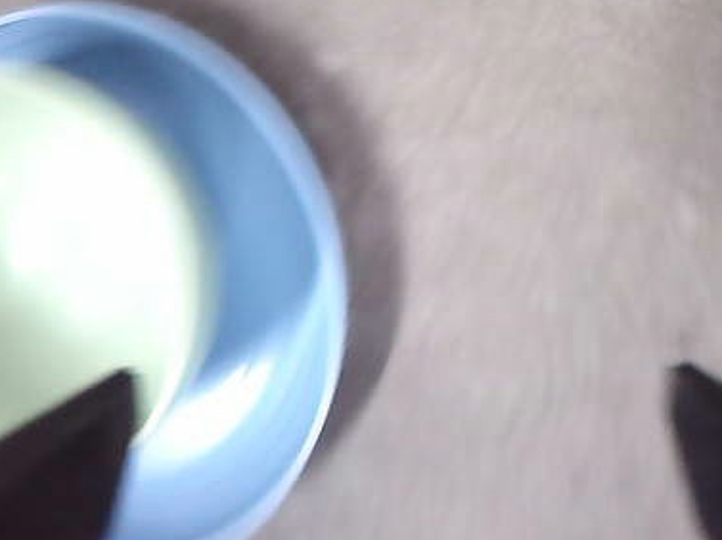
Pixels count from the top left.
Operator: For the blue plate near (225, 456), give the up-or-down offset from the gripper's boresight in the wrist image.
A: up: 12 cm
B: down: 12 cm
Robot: B: down: 12 cm
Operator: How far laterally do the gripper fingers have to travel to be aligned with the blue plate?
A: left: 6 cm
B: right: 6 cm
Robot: A: left: 6 cm
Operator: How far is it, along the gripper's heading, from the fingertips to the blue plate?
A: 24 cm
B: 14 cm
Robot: B: 14 cm
